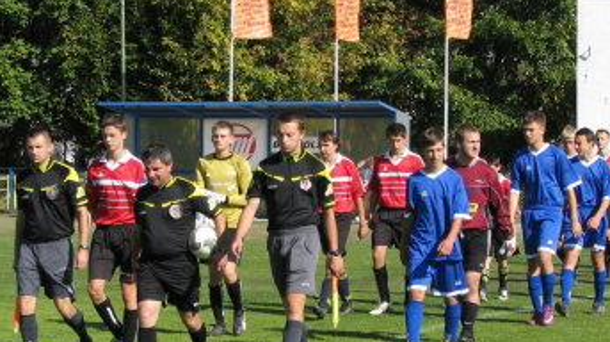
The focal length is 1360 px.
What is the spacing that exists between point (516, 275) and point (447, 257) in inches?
341

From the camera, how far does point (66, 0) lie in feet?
160

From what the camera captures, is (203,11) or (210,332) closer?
(210,332)

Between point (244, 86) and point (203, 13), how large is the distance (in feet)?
10.6

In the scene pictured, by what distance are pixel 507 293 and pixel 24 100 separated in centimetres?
3489

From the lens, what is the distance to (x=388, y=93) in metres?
49.9

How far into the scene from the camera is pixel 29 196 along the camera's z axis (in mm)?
10147

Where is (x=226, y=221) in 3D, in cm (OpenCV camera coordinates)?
(-75, 48, 1308)

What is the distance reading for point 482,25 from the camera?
49.9 m

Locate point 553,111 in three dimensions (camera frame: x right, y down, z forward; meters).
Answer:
(9.52, -2.29, 51.92)

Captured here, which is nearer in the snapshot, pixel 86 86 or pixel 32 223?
pixel 32 223

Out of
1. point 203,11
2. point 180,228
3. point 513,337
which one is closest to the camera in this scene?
point 180,228

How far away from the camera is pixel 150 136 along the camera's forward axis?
117 ft

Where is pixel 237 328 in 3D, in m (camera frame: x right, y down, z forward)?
(-0.64, 1.48, 12.85)

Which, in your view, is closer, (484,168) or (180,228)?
(180,228)

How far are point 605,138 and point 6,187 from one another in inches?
1110

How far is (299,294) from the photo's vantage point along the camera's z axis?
948 cm

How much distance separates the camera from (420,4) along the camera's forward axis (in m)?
53.7

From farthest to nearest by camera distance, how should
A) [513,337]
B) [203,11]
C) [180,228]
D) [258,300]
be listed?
[203,11] > [258,300] > [513,337] > [180,228]

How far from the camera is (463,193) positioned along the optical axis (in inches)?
427

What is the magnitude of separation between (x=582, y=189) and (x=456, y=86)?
119 ft

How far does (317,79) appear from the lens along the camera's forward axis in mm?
48274

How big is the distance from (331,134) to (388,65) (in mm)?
35553
